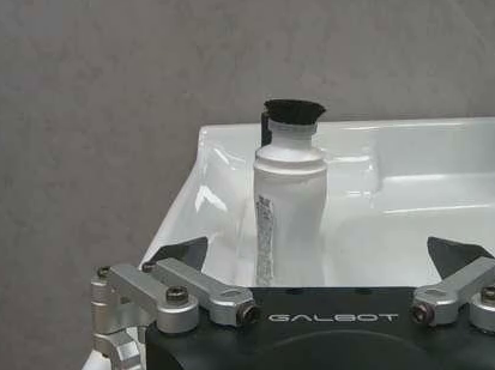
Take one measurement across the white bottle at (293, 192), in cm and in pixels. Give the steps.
Physical size ~ 3.9 cm
Edge pixels: (254, 192), (326, 192)
Size in pixels = 326 - 254 = 72 px
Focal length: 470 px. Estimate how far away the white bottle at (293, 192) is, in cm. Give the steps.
Depth = focal length * physical size / size in pixels = 470 * 3.9 / 72 = 25.5 cm
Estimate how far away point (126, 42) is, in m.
0.584
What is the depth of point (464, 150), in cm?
59.7
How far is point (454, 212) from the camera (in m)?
0.512
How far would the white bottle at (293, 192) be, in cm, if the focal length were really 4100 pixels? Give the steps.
Depth = focal length * physical size / size in pixels = 4100 * 3.9 / 72 = 222.1 cm
